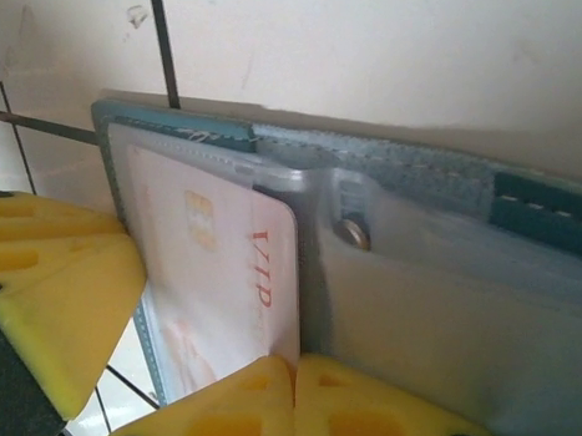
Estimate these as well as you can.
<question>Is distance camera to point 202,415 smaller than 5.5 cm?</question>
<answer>No</answer>
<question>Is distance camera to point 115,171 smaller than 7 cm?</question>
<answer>No</answer>
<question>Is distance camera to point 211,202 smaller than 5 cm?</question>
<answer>No</answer>
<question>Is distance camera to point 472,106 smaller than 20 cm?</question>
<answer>Yes</answer>
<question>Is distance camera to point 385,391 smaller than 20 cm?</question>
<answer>Yes</answer>
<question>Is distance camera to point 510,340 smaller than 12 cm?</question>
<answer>Yes</answer>
